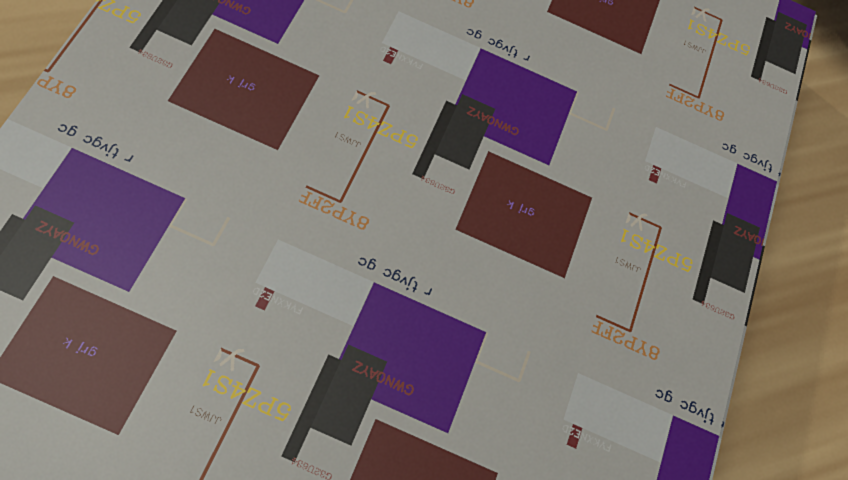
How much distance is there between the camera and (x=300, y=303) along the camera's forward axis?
0.185 m

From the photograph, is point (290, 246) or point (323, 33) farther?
point (323, 33)

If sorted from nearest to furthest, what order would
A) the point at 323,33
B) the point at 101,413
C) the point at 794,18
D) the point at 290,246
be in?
the point at 101,413 → the point at 290,246 → the point at 323,33 → the point at 794,18

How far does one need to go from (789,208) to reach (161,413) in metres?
0.166

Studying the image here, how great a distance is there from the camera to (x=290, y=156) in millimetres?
198

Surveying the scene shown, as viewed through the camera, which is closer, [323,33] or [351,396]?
[351,396]

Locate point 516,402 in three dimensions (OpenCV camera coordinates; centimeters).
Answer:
(1.8, 3.2, 18.5)

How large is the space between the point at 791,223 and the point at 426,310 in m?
0.111

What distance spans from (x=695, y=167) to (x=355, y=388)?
0.097 meters

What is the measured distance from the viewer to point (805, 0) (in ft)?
0.922

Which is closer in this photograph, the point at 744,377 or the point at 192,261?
the point at 192,261

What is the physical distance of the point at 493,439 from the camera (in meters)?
0.181

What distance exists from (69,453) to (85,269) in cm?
3.5

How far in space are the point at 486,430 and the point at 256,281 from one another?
0.053 m

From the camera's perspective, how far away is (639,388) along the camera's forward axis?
19.2 centimetres

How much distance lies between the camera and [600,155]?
215 millimetres

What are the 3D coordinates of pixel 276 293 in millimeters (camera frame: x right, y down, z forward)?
(-29, 10, 185)

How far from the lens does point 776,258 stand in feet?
0.783

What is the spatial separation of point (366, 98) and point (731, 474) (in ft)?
0.382

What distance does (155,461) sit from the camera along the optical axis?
167 millimetres

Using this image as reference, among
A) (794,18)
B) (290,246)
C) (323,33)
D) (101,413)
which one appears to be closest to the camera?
(101,413)

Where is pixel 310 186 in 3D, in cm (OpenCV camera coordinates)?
(-2.4, -1.1, 19.6)

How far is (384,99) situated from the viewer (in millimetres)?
209
